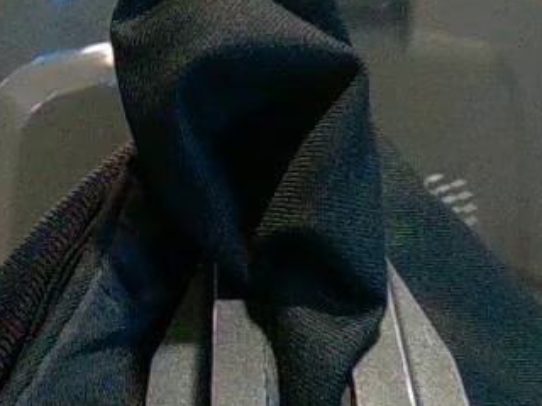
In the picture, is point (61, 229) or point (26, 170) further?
point (26, 170)

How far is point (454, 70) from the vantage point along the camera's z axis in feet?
1.400

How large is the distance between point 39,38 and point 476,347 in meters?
0.294

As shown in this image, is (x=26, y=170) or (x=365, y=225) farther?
(x=26, y=170)

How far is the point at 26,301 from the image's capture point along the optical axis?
8.4 centimetres

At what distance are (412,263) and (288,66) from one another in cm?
3.0

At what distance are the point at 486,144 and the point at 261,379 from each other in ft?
1.324

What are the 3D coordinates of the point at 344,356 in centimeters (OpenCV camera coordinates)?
(0.8, 1.6, 7.6)

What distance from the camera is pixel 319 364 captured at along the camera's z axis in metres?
0.076

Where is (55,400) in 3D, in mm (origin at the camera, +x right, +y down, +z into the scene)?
(-23, 21, 75)

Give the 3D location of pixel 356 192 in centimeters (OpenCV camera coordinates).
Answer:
(1.0, -0.1, 8.1)

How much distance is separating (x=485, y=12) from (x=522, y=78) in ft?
0.171

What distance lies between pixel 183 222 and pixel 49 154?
0.273 meters

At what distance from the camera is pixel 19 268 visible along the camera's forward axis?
3.44 inches

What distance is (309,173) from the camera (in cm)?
8.0

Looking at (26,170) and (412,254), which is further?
(26,170)

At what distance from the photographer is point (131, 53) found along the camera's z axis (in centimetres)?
8.7

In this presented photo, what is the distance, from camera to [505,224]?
0.468 meters

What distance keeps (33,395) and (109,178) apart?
3.1 centimetres

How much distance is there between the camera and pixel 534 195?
472 millimetres

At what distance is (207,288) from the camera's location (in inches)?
3.33
